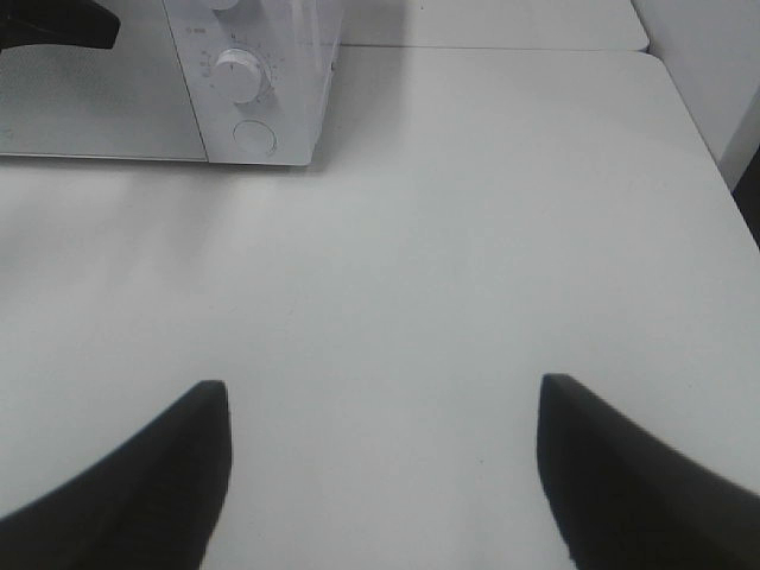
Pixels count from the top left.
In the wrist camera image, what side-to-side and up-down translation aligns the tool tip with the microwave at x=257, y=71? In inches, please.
left: 3.3 inches, then up: 1.9 inches

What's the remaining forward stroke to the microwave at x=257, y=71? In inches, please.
14.5 inches

